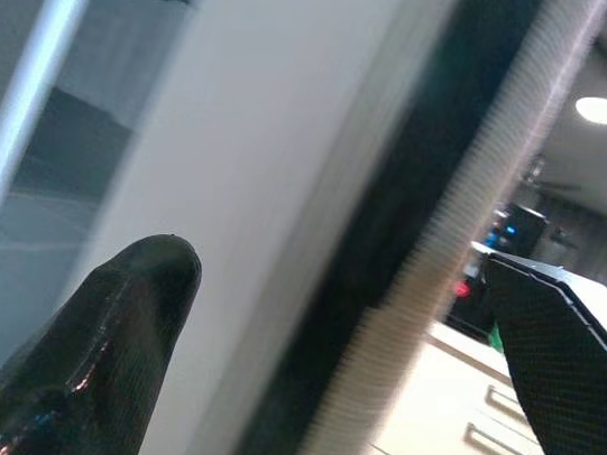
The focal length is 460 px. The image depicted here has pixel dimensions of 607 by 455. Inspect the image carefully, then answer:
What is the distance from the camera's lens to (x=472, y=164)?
97mm

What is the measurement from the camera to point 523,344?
3.29 inches

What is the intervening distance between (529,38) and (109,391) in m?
0.10

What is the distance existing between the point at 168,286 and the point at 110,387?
0.03m

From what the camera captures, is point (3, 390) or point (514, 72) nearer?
point (3, 390)

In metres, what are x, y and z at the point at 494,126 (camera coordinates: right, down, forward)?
(0.040, -0.021, 0.095)

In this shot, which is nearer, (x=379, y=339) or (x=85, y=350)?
(x=85, y=350)

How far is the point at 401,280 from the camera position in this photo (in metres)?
0.10

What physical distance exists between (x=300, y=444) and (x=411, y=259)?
0.05 metres

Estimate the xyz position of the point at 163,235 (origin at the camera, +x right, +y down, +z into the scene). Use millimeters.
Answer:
(-28, 2, 91)

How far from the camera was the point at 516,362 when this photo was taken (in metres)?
0.09

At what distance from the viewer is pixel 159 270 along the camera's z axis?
0.08m

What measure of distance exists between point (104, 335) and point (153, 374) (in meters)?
0.02

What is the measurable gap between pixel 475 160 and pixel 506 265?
0.02m

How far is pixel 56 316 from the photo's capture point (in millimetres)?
67

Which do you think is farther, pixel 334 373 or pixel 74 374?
pixel 334 373

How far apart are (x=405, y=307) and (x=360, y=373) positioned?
1.8 centimetres

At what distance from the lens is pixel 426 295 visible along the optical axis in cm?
10.2

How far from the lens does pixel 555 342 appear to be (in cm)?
7.5

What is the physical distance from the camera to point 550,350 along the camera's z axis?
76 millimetres

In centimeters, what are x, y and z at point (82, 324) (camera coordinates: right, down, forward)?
(-3.1, 1.4, 6.3)
